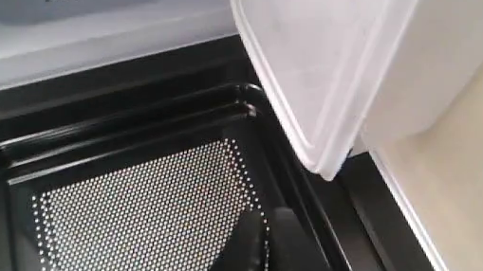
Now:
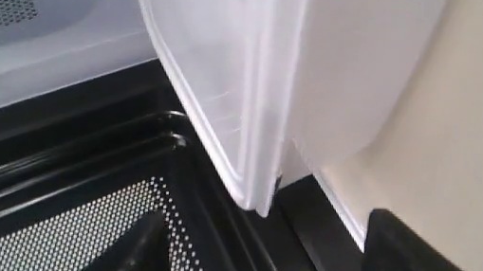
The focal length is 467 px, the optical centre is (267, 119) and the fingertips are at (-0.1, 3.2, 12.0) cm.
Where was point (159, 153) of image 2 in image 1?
[234, 118]
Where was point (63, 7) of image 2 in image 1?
out of view
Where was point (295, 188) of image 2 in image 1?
[355, 160]
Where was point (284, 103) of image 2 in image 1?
[374, 86]
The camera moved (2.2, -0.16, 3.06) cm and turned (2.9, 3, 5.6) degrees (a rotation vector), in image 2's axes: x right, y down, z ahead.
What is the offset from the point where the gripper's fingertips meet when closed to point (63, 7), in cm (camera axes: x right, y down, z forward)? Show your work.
In image 1: out of view, so can't triangulate
Depth by eye ≈ 30.5 cm
Right of the camera = (x - centre x) × depth / focal length = (63 - 267) × 30.5 / 467 = -13.3 cm
Down from the camera = (y - centre y) × depth / focal length = (7 - 119) × 30.5 / 467 = -7.3 cm
From the fingertips = (right, down, depth) - fingertips = (-13.3, -7.3, 30.5) - (-0.1, 3.2, 12.0) = (-13.2, -10.5, 18.5) cm
Between the fingers? no
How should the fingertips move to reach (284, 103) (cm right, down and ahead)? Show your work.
In image 1: (374, 86)
Lens distortion: small
Without the rotation = (374, 86) rotated by (-2.9, -3, -5.6) degrees = (346, 101)
Disparity in x = 346 - 284 = 62 px
Pixels from centre = 346 - 267 = 79 px
Depth = (focal length × move right - pixels from centre × move ahead) / disparity = (467 × 2.2 - 79 × 3.06) / 62 = (1027.4 - 241.74) / 62 = 785.66 / 62 = 12.7 cm
Right of the camera = (x - centre x) × depth / focal length = (284 - 267) × 12.7 / 467 = 0.5 cm
Down from the camera = (y - centre y) × depth / focal length = (103 - 119) × 12.7 / 467 = -0.4 cm
From the fingertips = (right, down, depth) - fingertips = (0.5, -0.4, 12.7) - (-0.1, 3.2, 12.0) = (0.6, -3.6, 0.7) cm
Between the fingers? no
